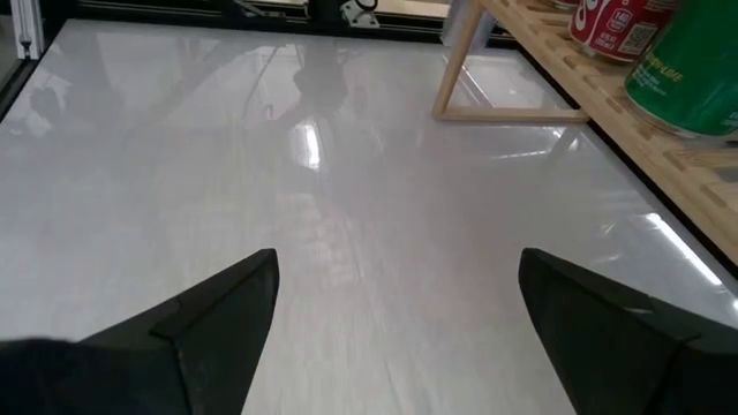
From the wrist camera view, is the green can on the gripper's left side? (Y/N)
=> N
Depth of the green can from the viewer? In cm, please. Answer in a sentence.
=> The estimated depth of the green can from the camera is 20.7 centimetres.
